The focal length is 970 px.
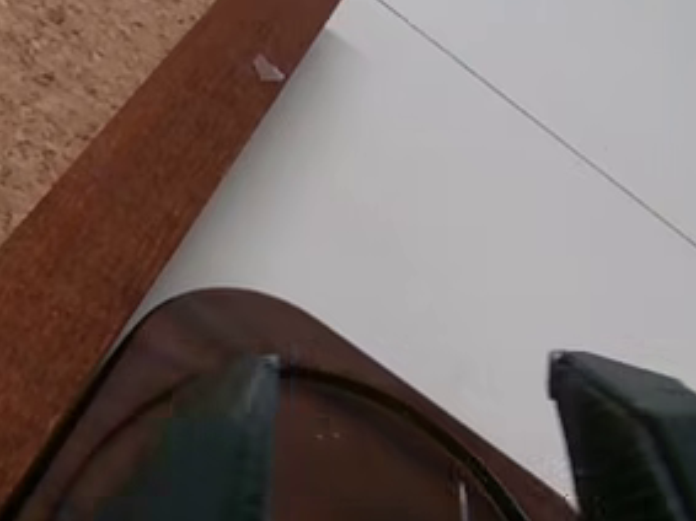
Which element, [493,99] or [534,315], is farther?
[493,99]

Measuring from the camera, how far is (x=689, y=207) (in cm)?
27.3

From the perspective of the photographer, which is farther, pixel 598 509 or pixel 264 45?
pixel 264 45

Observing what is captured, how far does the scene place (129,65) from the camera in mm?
157

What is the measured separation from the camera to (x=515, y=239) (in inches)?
8.48

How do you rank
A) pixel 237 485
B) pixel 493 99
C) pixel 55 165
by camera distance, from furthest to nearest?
pixel 493 99 → pixel 55 165 → pixel 237 485

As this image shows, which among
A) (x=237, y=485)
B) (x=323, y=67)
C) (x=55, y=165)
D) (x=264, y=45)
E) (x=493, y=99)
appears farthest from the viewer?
(x=493, y=99)

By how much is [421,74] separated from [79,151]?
10.7 centimetres

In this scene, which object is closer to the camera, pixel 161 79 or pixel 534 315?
pixel 161 79

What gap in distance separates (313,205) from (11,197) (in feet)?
0.203

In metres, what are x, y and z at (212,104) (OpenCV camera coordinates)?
(-0.022, -0.025, 0.159)

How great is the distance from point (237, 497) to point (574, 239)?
0.565 ft

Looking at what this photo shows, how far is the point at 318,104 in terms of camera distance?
0.195 metres

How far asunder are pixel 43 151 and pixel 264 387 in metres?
0.064

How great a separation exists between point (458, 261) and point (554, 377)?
0.327 feet

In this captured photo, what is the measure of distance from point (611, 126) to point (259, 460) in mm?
215

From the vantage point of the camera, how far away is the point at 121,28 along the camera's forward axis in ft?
0.527

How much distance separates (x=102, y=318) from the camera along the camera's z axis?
0.409 feet

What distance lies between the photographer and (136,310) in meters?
0.130

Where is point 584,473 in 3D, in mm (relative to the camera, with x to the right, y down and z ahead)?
(22, 20, 90)

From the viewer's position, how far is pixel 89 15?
0.158 meters

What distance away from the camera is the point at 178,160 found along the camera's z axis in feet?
0.485

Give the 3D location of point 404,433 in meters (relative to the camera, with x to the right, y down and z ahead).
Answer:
(0.009, 0.029, 0.160)
